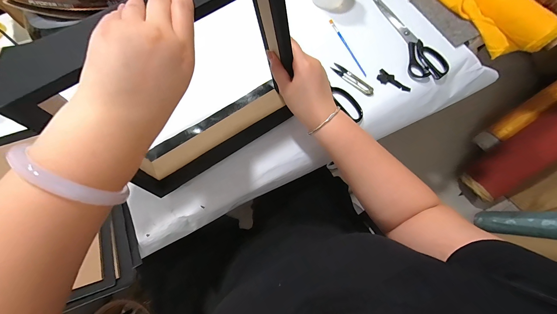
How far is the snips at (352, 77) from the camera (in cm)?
49.8
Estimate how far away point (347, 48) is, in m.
0.523
